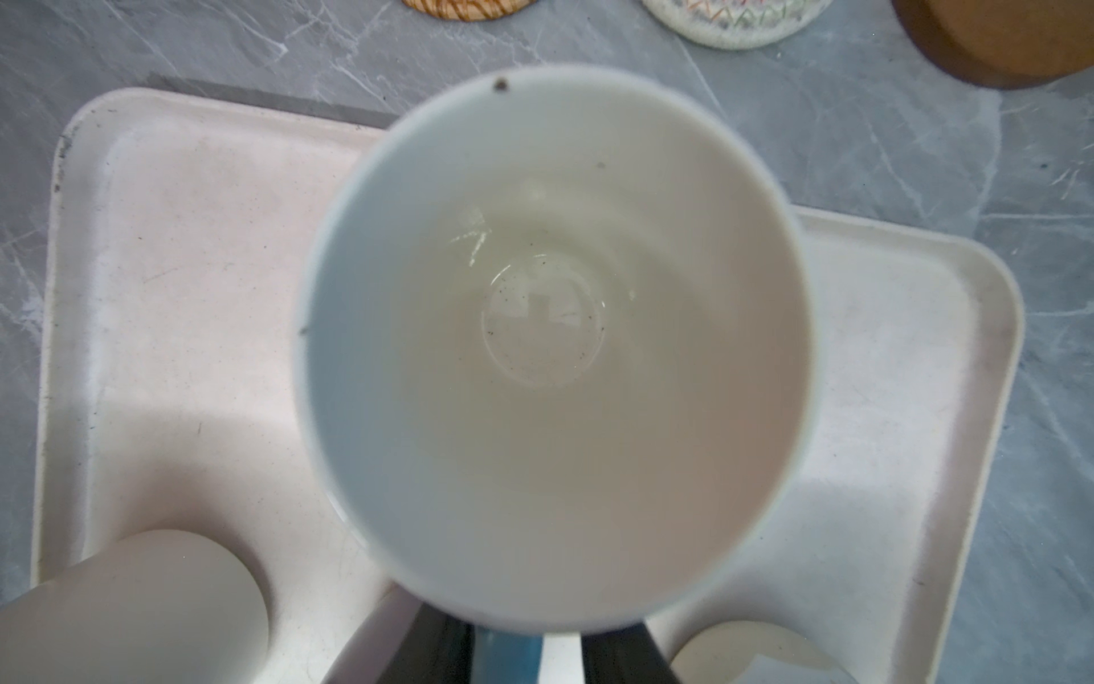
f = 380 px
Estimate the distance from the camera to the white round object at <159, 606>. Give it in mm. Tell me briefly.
Approximately 136 mm.
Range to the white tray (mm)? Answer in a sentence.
It's about 160 mm away.
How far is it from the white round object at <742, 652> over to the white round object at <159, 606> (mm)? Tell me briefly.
Just about 216 mm.
